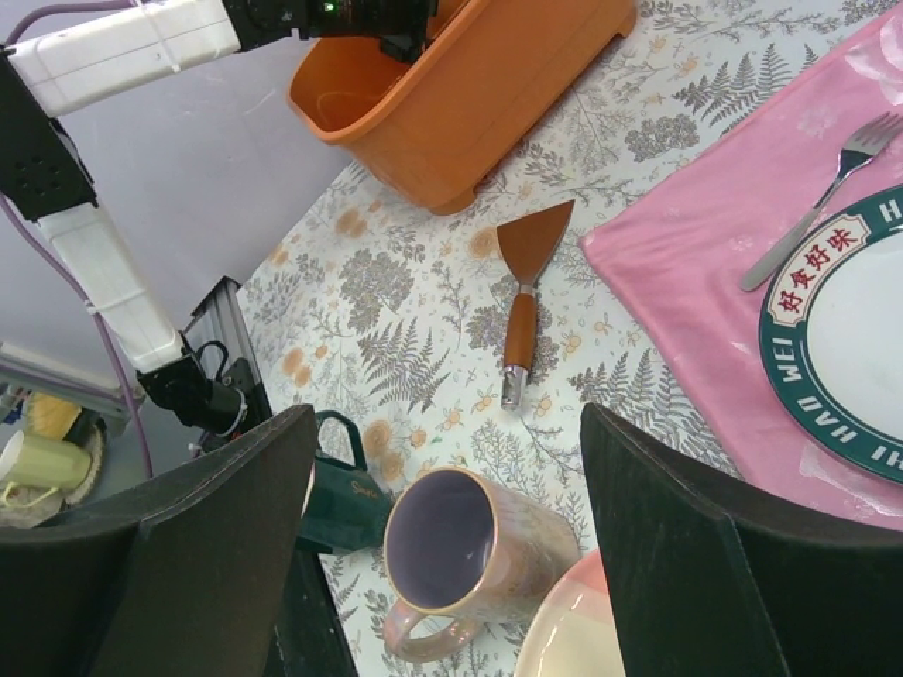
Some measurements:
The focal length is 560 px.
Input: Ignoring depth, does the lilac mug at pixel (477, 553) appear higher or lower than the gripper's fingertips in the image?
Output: Lower
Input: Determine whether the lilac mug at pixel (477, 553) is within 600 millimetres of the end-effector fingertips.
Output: Yes
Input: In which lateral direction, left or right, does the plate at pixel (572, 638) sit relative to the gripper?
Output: Right
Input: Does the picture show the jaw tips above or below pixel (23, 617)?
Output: Above
